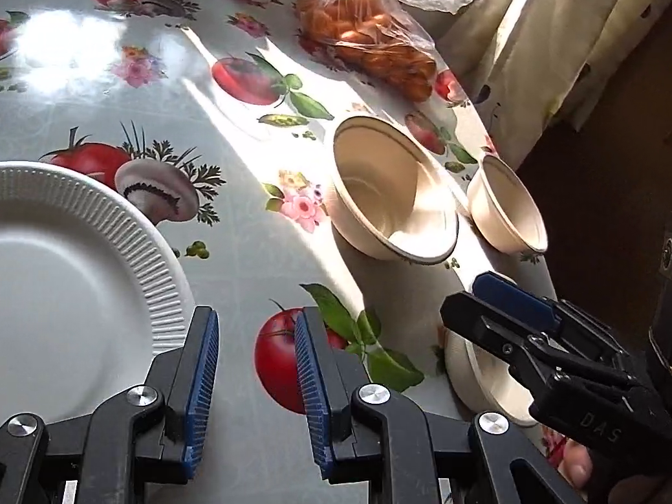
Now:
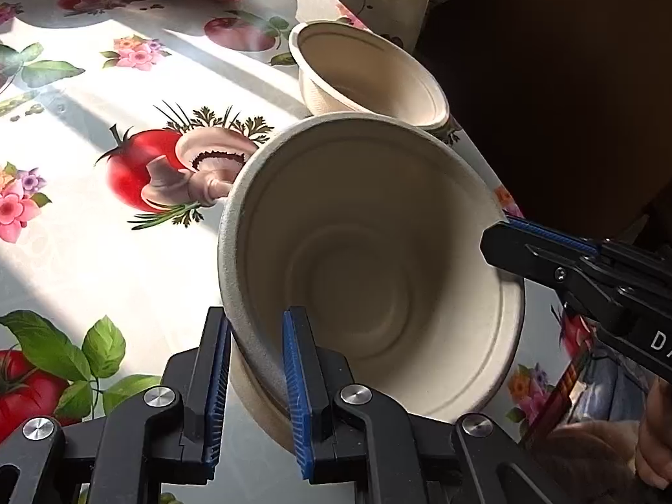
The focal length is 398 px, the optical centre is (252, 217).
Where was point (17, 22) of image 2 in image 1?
[269, 43]
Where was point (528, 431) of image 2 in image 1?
[547, 456]
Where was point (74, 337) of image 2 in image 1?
[352, 313]
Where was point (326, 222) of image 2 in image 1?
hidden
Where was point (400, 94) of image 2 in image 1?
[517, 221]
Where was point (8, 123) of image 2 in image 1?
[290, 136]
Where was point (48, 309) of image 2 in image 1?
[336, 289]
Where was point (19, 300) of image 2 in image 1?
[318, 276]
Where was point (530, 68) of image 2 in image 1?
[582, 218]
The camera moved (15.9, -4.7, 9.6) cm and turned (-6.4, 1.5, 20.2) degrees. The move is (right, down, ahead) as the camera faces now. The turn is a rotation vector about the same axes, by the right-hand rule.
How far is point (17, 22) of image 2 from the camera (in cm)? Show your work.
Match in image 1: (269, 43)
Lens distortion: too large to triangulate
Depth ≈ 30.1 cm
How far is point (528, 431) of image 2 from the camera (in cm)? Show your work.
Match in image 1: (547, 456)
Lens distortion: too large to triangulate
Depth ≈ 18.1 cm
